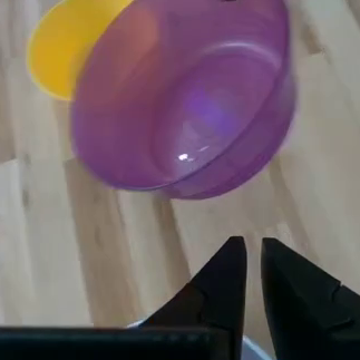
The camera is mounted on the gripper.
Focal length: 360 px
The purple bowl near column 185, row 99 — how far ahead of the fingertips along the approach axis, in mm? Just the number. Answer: 114
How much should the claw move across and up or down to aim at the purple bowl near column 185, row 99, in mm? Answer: 31 left and 38 up
